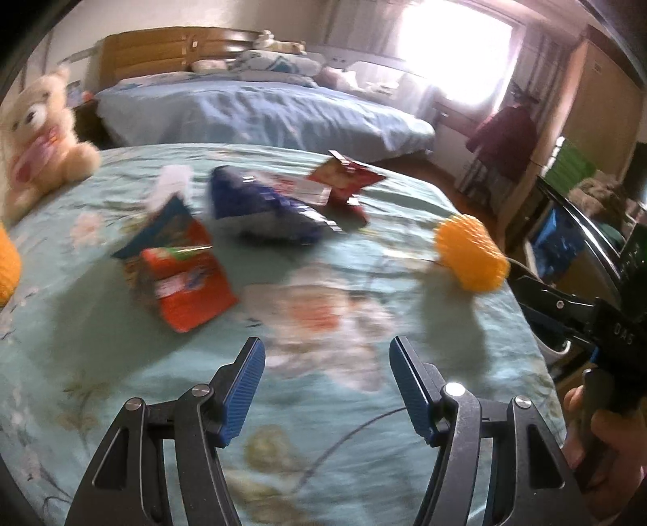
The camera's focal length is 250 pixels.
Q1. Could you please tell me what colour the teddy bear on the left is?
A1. The teddy bear is a light tan or cream colour.

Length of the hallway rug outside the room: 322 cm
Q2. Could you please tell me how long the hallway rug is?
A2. The hallway rug is 322 cm long.

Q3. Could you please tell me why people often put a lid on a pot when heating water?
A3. A lid keeps heat and steam in, so the water boils sooner and uses less energy.

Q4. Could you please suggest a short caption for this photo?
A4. A gripper reaches toward snack-style packets on a flowery bed.

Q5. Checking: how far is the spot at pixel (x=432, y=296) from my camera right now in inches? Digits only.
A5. 8.8

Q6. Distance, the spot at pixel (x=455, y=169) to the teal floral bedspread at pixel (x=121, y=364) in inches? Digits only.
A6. 101.5

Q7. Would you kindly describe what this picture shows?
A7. A black two-jawed gripper is held over a pale green-blue floral bedspread with several shiny packets on it, while a stuffed toy sits to the left and another bed stands by a bright window behind.

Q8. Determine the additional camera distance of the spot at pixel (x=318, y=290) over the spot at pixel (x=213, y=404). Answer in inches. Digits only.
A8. 5.2

